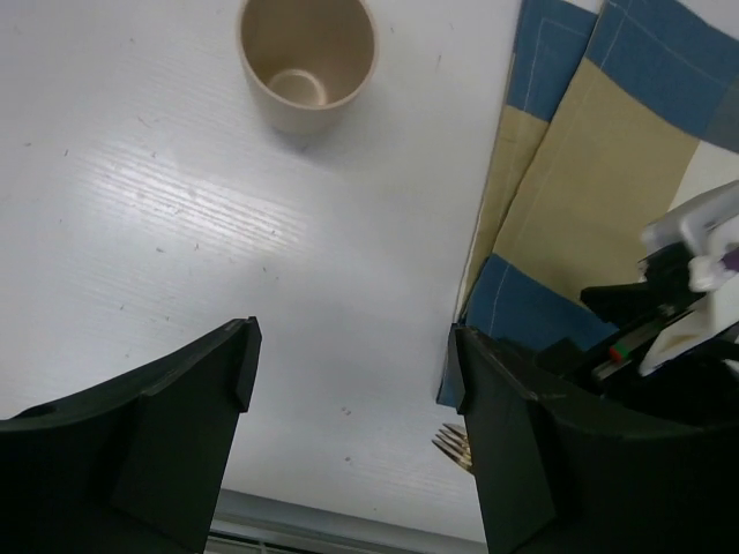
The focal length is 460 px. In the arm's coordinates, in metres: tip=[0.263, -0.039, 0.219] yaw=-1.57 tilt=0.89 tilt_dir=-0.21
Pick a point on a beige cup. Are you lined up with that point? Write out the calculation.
Beige cup: pixel (308, 51)
Where the gripper would land if it went straight down: (294, 298)
Gap right in the picture ≈ 0.006 m
Gap up in the picture ≈ 0.180 m
Picture right, in the arm's axes = (cos(yaw), sin(yaw)) = (cos(-1.57), sin(-1.57)) = (0.001, -1.000)
Picture up, in the arm's axes = (-sin(yaw), cos(yaw)) = (1.000, 0.001)
Move = gap right * picture right + gap up * picture up = 0.006 * (0.001, -1.000) + 0.180 * (1.000, 0.001) = (0.180, -0.006) m
Goal = tip + move = (0.263, -0.039) + (0.180, -0.006) = (0.443, -0.045) m
Length of the move = sqrt(0.180^2 + (-0.006)^2) = 0.180 m
Lined up (within 0.02 m)? 0.180 >= 0.02, so no
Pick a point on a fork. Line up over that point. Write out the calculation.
Fork: pixel (453, 441)
Where the gripper would land if it went straight down: (294, 298)
Gap right in the picture ≈ 0.135 m
Gap up in the picture ≈ -0.124 m
Picture right, in the arm's axes = (cos(yaw), sin(yaw)) = (cos(-1.57), sin(-1.57)) = (0.001, -1.000)
Picture up, in the arm's axes = (-sin(yaw), cos(yaw)) = (1.000, 0.001)
Move = gap right * picture right + gap up * picture up = 0.135 * (0.001, -1.000) + (-0.124) * (1.000, 0.001) = (-0.124, -0.135) m
Goal = tip + move = (0.263, -0.039) + (-0.124, -0.135) = (0.139, -0.174) m
Length of the move = sqrt((-0.124)^2 + (-0.135)^2) = 0.183 m
Already lined up (within 0.02 m)? 0.183 >= 0.02, so no
